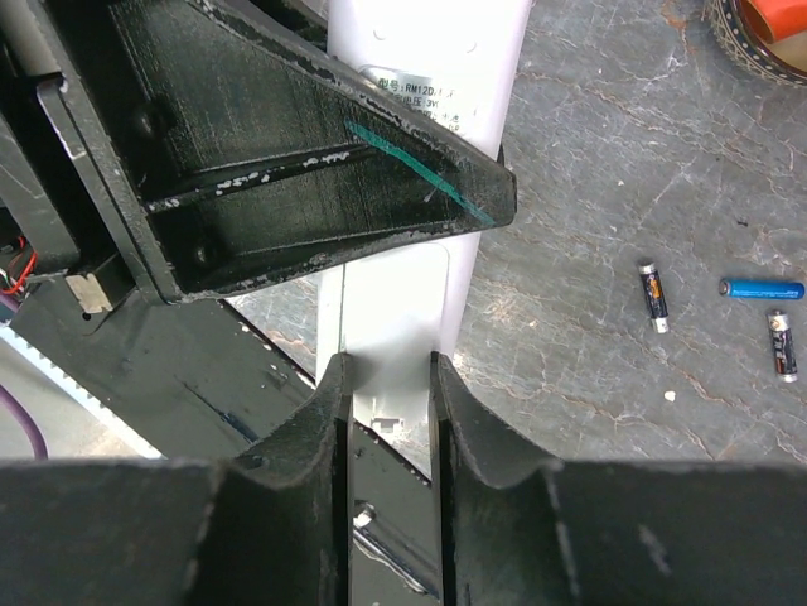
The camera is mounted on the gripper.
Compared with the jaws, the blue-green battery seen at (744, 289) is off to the right.
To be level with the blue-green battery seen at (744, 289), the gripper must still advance 10.1 cm.
